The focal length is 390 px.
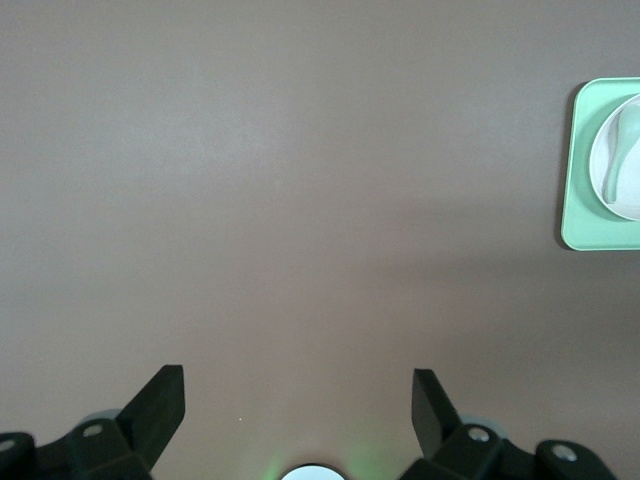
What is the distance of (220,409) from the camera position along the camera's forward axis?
2.284ft

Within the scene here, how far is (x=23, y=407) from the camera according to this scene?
0.70 m

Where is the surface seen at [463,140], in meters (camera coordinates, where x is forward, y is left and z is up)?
(0.607, -0.220, 0.163)

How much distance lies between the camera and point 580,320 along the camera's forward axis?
659 mm

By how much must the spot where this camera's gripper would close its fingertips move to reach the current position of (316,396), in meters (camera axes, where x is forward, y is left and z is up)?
(0.525, 0.002, -0.209)

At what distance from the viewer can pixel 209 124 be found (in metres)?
0.61

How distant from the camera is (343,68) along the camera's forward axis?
1.932ft

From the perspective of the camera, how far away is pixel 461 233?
0.63m

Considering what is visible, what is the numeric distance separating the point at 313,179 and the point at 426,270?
0.786 ft

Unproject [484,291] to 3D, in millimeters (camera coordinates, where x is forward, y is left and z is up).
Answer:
(651, -272, -80)

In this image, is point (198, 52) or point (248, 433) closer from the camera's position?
point (198, 52)

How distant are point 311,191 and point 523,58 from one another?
381 millimetres

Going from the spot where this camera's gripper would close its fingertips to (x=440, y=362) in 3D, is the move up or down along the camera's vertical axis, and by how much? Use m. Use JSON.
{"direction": "down", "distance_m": 0.144}

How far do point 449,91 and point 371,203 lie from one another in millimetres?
208

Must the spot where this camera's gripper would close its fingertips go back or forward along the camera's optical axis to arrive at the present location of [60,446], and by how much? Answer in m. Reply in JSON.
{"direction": "back", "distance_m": 0.059}

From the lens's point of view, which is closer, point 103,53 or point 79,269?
point 103,53

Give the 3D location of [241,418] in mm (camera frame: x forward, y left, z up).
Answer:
(699, 148, -316)

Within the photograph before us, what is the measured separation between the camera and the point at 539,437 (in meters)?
0.70

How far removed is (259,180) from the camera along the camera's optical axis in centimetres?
62.1

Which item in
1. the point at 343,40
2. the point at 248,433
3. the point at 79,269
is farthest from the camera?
the point at 248,433

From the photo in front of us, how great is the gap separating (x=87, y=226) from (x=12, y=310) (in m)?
0.21

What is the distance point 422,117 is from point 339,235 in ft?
0.74

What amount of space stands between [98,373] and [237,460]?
29.8 centimetres

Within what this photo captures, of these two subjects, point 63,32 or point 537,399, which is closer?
point 63,32

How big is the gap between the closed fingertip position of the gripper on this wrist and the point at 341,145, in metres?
0.50

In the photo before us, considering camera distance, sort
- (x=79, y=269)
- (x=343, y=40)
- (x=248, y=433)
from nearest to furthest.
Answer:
(x=343, y=40)
(x=79, y=269)
(x=248, y=433)

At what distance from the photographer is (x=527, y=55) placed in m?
0.58
